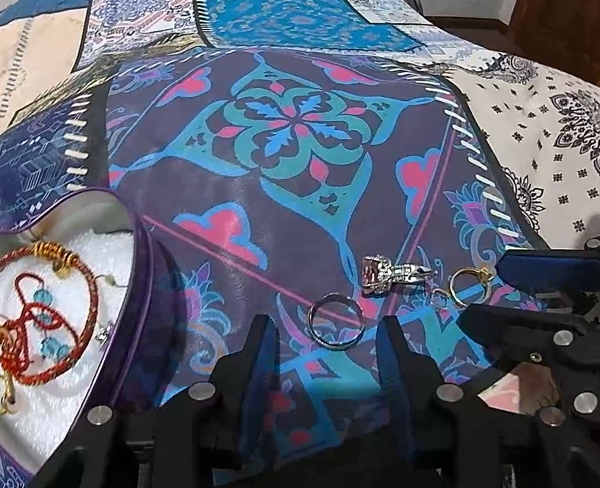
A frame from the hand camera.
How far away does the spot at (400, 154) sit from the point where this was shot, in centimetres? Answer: 15.5 centimetres
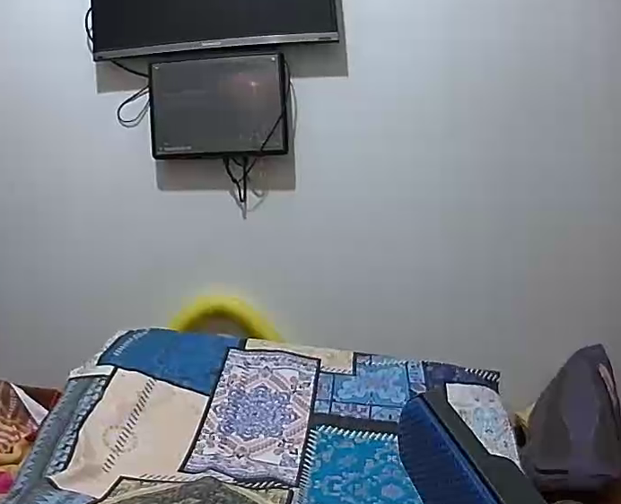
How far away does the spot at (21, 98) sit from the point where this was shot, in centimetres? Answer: 157.8 centimetres
